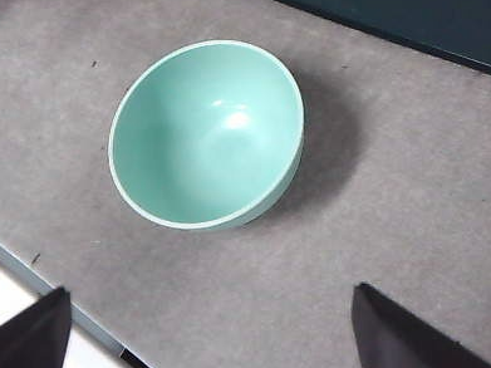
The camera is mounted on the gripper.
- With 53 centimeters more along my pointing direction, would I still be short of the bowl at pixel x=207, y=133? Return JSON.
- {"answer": false}
